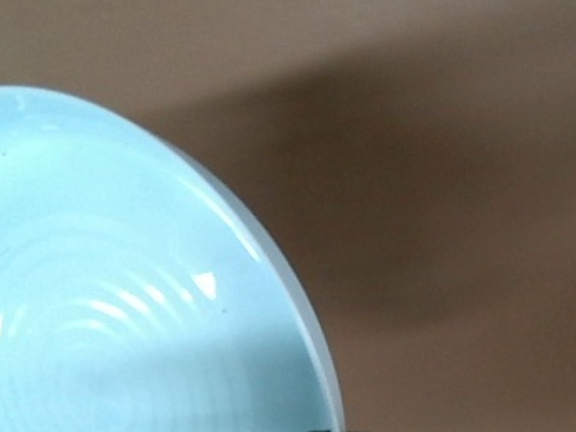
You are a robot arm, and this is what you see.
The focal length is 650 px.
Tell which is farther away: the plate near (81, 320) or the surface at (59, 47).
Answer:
surface at (59, 47)
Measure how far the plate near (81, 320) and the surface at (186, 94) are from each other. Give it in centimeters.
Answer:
27.3
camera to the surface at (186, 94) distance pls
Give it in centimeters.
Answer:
46.6
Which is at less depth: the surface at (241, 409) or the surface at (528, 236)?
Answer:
surface at (241, 409)
